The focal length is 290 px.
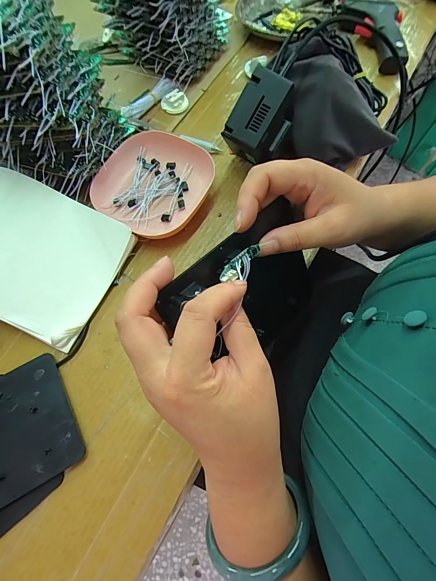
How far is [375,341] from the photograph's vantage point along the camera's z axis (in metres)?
0.195

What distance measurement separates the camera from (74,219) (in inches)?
12.92

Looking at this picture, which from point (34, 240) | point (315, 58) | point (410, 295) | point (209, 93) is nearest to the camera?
point (410, 295)

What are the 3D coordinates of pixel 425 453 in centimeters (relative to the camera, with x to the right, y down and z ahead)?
(9.8, 7.7, 13.8)

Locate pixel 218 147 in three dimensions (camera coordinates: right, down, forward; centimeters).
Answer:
(0.0, -19.6, 40.2)

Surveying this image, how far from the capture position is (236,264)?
205 mm

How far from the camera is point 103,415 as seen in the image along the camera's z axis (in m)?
0.287

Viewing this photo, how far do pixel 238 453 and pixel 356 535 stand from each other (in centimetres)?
6.5

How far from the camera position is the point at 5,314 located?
30.1cm

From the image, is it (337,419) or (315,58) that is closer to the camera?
(337,419)

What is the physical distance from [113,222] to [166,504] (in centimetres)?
28.4

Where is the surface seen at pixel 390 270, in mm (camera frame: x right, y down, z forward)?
(135, -15, 228)

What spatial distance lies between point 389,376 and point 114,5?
0.521m

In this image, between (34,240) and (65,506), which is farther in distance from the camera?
(34,240)

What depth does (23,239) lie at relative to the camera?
316mm

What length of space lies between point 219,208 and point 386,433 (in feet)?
0.966

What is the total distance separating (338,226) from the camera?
21.4 centimetres

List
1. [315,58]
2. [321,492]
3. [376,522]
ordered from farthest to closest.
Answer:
[315,58], [321,492], [376,522]

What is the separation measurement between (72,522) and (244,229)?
0.290 meters

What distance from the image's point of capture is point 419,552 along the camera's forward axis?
120 millimetres

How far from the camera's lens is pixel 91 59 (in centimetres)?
32.4

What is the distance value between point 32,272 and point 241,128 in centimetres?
27.6
